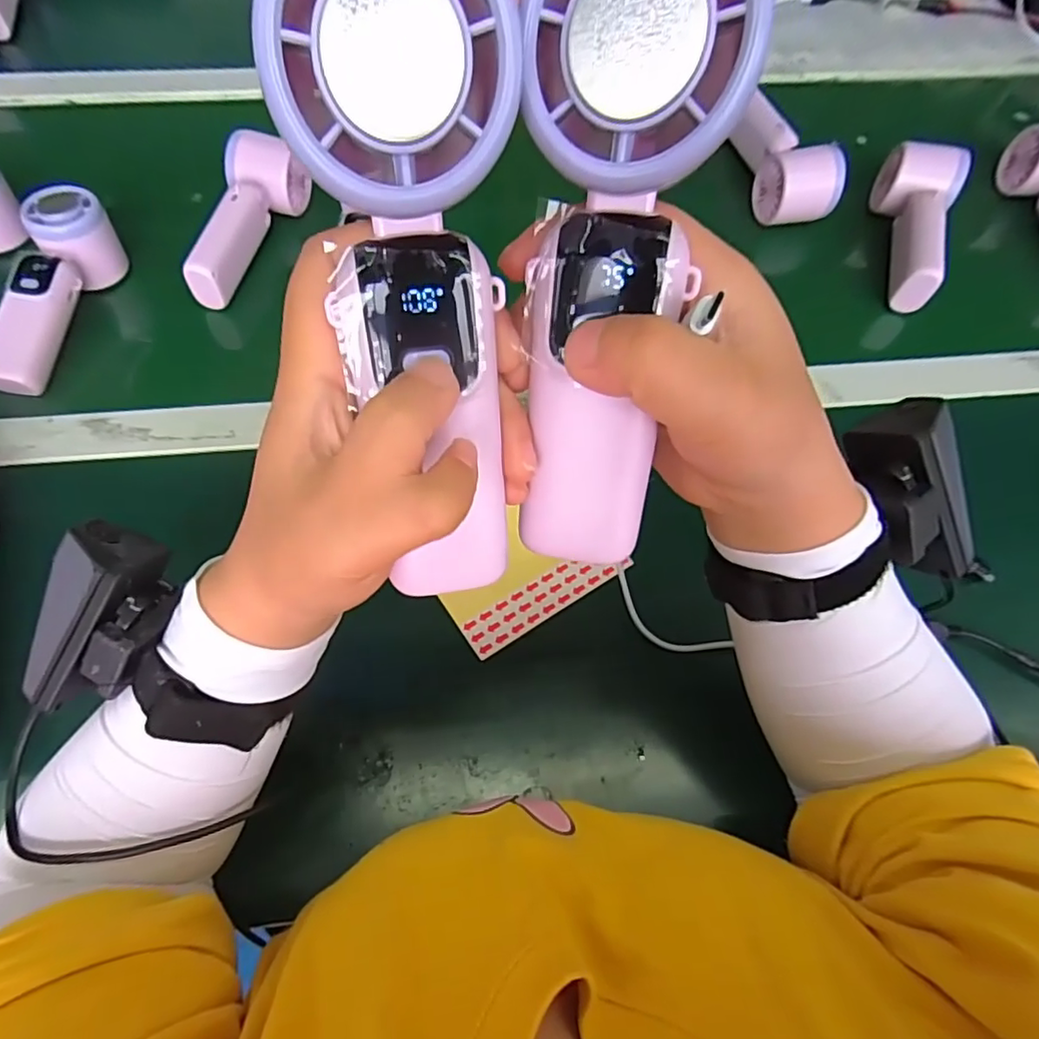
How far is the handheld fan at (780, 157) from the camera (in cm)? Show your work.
Edges: (730, 133), (835, 209)
Actual size: about 11.9 cm
Apparent size = sqrt((835 - 730)^2 + (209 - 133)^2) = 130 px
Focal length: about 600 px
Depth = focal length * actual size / apparent size = 600 * 11.9 / 130 = 54.9 cm
